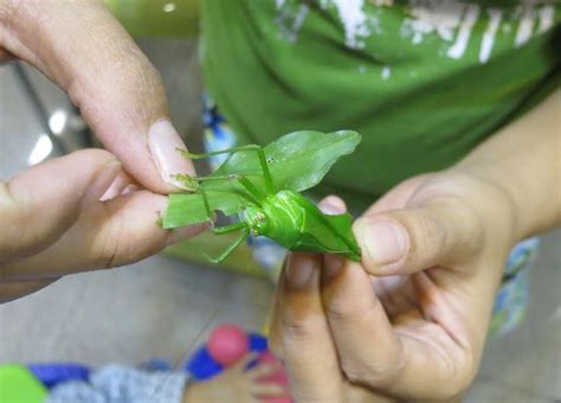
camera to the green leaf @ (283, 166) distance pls 12.0 in.
